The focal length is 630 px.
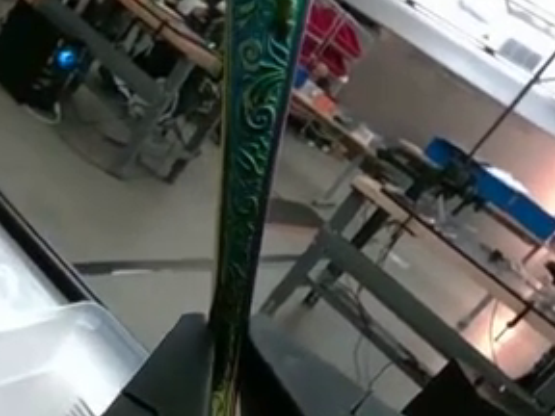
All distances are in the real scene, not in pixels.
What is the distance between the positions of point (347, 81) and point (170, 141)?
2.44 meters

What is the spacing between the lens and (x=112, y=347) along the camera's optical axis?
19.22 inches

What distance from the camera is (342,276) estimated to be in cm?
347.1

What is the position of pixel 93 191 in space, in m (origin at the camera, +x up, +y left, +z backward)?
(0.088, 0.958, -3.183)

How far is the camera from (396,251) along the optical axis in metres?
3.82

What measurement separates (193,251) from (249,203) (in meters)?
3.30

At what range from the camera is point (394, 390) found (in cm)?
312.4

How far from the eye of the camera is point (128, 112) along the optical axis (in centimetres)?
395.7

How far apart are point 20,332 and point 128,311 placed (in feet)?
6.79

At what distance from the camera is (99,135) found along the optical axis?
3.95m

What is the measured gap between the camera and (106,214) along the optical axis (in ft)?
9.97

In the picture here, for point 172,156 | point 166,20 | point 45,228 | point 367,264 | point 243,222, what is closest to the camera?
point 243,222

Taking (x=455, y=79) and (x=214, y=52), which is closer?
(x=214, y=52)

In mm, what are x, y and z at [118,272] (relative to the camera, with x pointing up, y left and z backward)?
(-277, 686, -2641)

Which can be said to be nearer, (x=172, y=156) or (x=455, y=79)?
(x=172, y=156)

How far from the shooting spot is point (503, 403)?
2406 mm

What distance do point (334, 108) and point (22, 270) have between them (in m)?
5.32

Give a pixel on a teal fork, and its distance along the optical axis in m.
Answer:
(255, 74), 0.086 m
